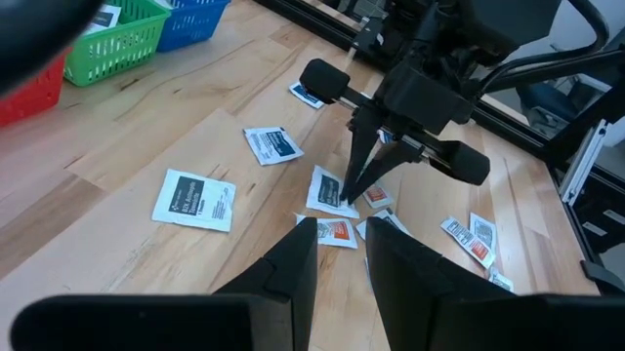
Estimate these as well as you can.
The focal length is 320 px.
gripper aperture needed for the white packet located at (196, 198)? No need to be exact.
0.06 metres

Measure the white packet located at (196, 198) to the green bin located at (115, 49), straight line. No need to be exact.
0.16 metres

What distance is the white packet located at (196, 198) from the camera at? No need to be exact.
0.25 metres

